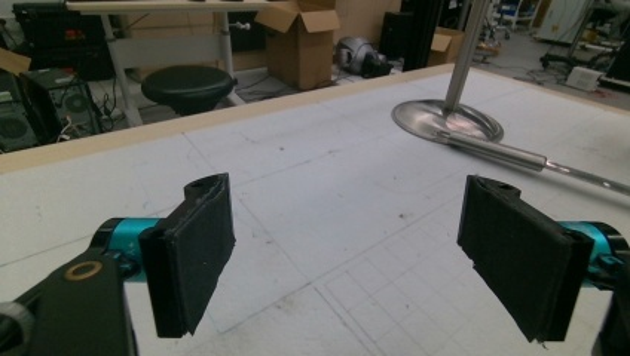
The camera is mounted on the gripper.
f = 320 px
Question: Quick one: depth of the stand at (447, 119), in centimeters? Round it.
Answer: Roughly 44 cm from the viewpoint.

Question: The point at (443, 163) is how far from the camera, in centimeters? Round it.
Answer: Roughly 35 cm from the viewpoint.

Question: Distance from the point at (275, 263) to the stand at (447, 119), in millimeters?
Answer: approx 331 mm

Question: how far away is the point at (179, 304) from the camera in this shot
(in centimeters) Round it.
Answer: Looks like 7 cm.

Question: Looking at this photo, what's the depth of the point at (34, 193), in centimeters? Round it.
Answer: Approximately 27 cm.

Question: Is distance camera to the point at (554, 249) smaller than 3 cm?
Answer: Nope

